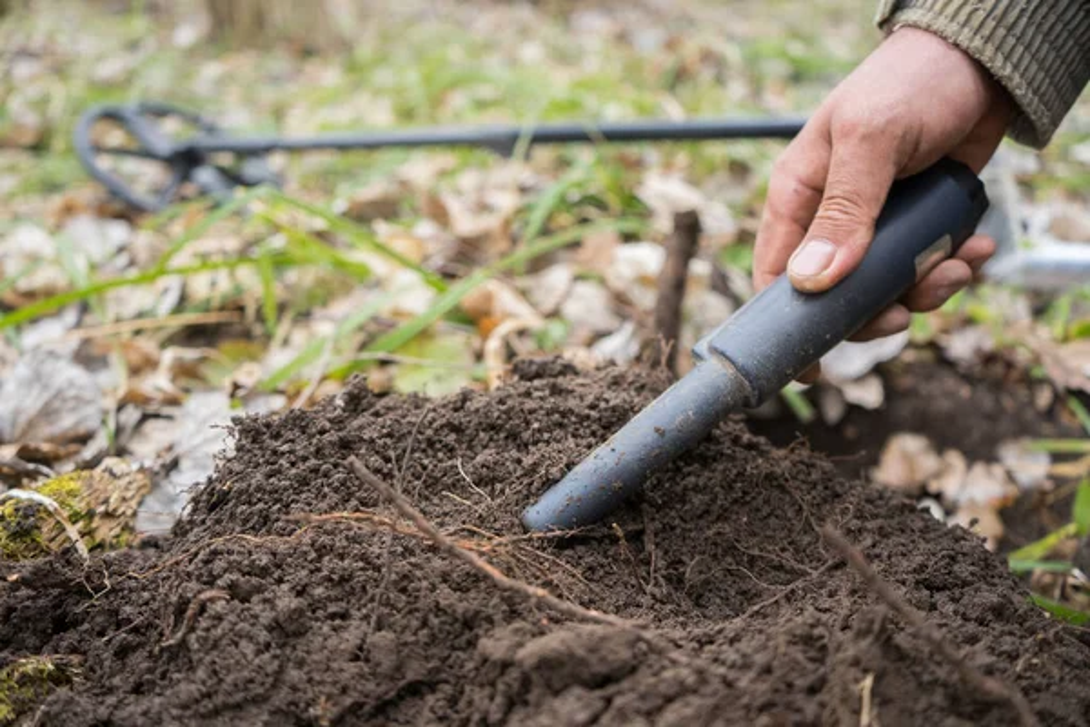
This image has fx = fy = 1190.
What's the depth to the exposed root seen at (476,558)?
=> 425 mm
What distance separates the spot at (763,484) from the camera?
=> 519 mm
Along the viewing direction, how far away is the spot at (391,613)?
=> 435 mm
For the log: distance between the pinpointer metal detector seen at (771,346) and the exposed root seen at (476,558)?
=> 155 mm
Checking: how far is the spot at (578,282) from my camera right now?
=> 773 mm
What's the spatial distance between the spot at (965,35) and the green grass blade seen at (485,275)?
=> 291 mm
Camera distance of the green grass blade seen at (485,275)?
=> 691 mm
Give the depth of the pinpointer metal detector relative to the camera.
=> 491 mm
